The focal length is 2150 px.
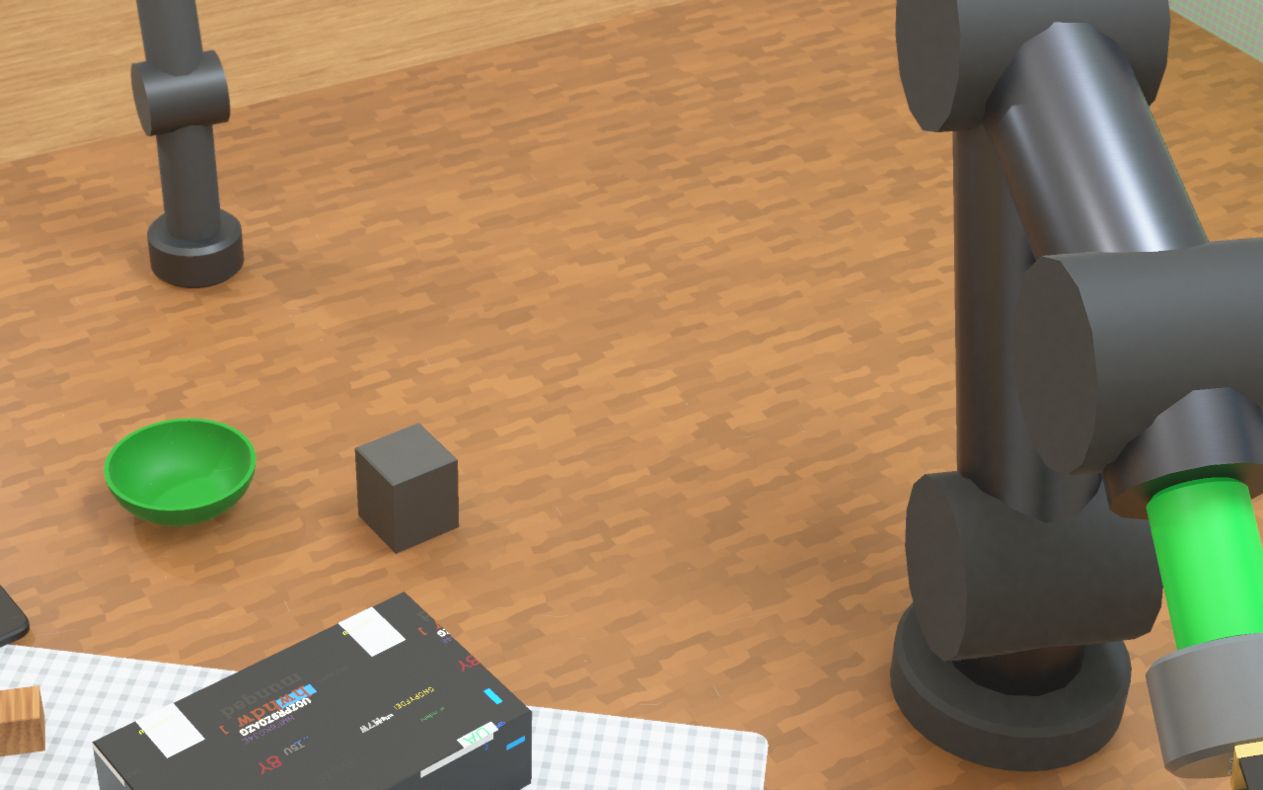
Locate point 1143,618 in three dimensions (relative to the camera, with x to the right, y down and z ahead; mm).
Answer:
(284, 124, 1194)

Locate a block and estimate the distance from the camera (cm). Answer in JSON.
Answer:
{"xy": [407, 487], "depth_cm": 133.9}

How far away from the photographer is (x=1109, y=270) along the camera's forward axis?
1002 mm

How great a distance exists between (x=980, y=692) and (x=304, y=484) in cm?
47.0

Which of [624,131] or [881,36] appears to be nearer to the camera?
[624,131]

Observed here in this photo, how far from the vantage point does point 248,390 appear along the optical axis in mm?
1501

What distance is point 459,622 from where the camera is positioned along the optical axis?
1.316 m

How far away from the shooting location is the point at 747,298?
1.616m

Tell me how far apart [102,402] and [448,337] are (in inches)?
9.83

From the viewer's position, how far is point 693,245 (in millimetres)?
1674

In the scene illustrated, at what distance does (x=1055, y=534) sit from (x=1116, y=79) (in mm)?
251

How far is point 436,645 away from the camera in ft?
3.983

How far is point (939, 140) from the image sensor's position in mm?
1822

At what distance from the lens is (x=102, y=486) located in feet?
4.627

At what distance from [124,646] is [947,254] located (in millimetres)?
722

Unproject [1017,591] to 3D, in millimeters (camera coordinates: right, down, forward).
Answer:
(210, 106, 1166)

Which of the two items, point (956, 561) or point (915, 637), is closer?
point (956, 561)

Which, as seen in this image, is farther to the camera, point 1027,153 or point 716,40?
point 716,40
